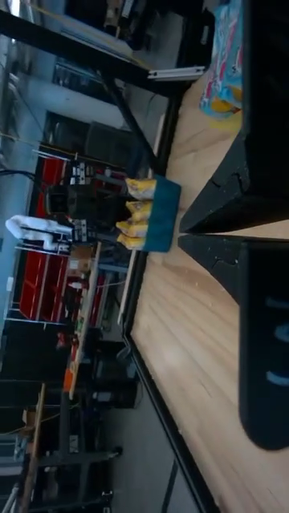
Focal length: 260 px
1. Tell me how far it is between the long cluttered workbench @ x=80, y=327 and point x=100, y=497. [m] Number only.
2.16
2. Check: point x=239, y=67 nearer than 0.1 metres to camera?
No.
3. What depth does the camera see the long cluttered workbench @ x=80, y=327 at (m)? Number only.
3.17
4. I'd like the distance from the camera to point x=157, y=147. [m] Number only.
0.81
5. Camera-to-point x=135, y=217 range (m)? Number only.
0.63
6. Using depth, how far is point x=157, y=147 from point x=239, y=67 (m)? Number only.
0.56
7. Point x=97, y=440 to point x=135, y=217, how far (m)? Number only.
4.64
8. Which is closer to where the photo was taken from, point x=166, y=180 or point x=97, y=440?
point x=166, y=180
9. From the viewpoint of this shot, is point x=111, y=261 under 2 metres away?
No.
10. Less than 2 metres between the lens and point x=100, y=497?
No.
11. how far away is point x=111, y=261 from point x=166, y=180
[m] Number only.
2.93
